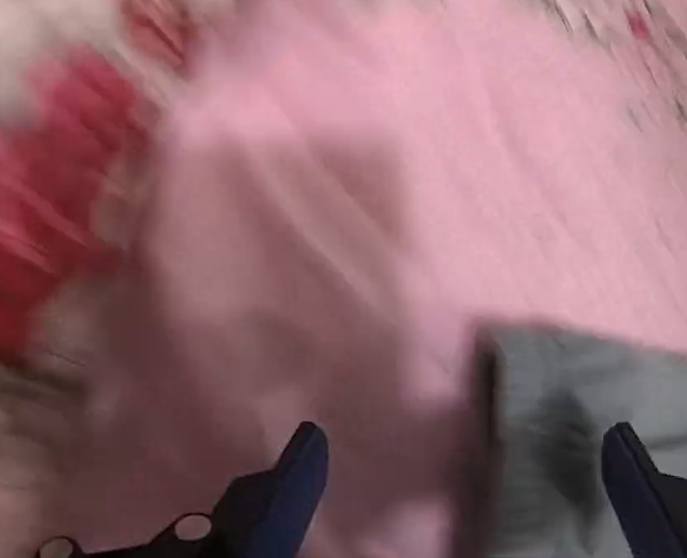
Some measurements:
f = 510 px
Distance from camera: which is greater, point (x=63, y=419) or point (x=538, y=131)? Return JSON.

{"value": "point (x=538, y=131)"}

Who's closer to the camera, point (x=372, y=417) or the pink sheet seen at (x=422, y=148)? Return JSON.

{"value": "point (x=372, y=417)"}

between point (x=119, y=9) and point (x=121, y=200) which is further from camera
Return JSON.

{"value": "point (x=121, y=200)"}

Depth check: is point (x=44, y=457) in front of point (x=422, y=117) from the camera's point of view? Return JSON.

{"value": true}

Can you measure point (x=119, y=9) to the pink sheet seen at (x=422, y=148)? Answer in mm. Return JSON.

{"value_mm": 127}

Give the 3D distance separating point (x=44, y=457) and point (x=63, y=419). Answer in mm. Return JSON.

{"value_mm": 14}

